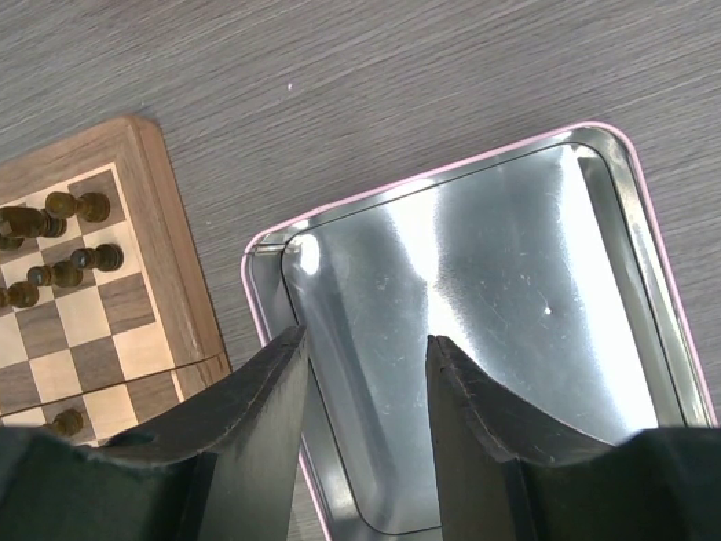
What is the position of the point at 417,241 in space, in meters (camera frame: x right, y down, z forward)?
(0.031, -0.015, 0.290)

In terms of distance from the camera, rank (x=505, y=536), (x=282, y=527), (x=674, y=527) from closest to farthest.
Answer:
1. (x=674, y=527)
2. (x=505, y=536)
3. (x=282, y=527)

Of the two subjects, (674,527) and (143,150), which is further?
(143,150)

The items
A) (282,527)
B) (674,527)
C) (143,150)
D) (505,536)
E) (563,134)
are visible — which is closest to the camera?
(674,527)

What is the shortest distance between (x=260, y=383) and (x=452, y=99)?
222 mm

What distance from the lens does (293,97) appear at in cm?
30.3

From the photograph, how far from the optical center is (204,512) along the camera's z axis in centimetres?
5.9

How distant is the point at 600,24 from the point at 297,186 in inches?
6.96

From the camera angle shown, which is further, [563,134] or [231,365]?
[231,365]

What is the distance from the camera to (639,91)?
10.33 inches

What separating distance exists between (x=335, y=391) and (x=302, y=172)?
0.125m

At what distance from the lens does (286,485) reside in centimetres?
11.6

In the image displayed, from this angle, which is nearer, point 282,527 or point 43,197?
point 282,527

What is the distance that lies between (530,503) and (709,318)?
10.15 inches

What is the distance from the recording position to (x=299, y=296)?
0.308 metres

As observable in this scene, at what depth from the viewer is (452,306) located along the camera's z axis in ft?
0.945

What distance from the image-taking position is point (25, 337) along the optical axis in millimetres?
325

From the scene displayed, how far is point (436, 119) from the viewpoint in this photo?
0.286 m

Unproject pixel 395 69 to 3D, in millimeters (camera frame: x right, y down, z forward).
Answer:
(19, -108, 290)

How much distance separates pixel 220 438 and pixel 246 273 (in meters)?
0.186

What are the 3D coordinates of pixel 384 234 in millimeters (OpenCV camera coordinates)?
(13, -19, 294)

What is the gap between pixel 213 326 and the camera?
0.315 metres

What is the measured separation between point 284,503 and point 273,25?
0.880 feet
